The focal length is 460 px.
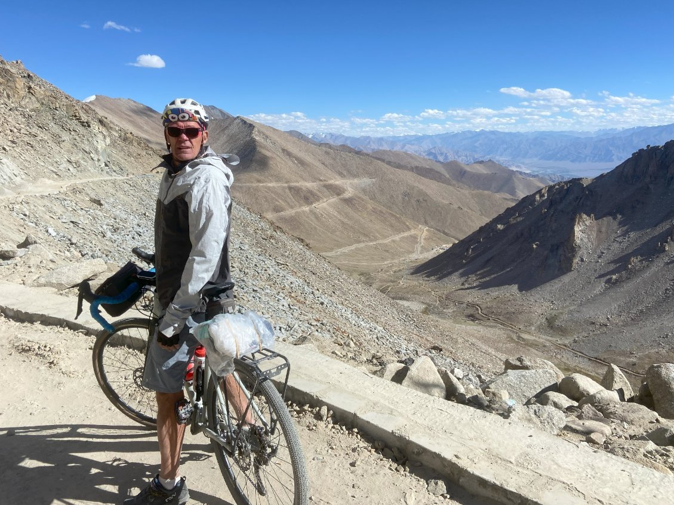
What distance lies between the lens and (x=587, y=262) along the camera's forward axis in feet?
167

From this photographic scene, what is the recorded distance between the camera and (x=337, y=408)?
14.1 feet

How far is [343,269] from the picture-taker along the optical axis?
62.2 metres

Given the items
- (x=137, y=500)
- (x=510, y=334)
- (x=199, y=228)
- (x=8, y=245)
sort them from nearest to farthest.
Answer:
1. (x=199, y=228)
2. (x=137, y=500)
3. (x=8, y=245)
4. (x=510, y=334)

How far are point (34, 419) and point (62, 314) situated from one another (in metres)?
2.05

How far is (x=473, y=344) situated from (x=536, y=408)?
1086 inches

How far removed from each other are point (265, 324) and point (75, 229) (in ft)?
48.2

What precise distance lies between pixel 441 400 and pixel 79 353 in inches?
166

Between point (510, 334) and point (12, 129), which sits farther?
point (510, 334)

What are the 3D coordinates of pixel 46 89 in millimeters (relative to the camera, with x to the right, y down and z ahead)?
(-19383, -10899, 30886)

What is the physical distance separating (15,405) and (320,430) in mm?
3049

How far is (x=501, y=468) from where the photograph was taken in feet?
11.3

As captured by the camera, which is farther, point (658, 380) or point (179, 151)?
point (658, 380)

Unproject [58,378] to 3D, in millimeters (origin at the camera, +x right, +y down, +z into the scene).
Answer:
(-3034, 1371, 5040)

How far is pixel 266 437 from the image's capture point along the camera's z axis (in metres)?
3.13

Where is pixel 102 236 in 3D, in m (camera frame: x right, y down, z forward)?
(-8.06, -0.53, 15.92)

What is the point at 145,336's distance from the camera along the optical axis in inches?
191

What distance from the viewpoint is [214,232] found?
9.12ft

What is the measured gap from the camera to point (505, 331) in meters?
41.1

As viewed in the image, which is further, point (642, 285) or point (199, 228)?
point (642, 285)

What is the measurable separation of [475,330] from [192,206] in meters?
40.2

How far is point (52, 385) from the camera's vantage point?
493cm

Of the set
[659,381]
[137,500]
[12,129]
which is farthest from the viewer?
[12,129]
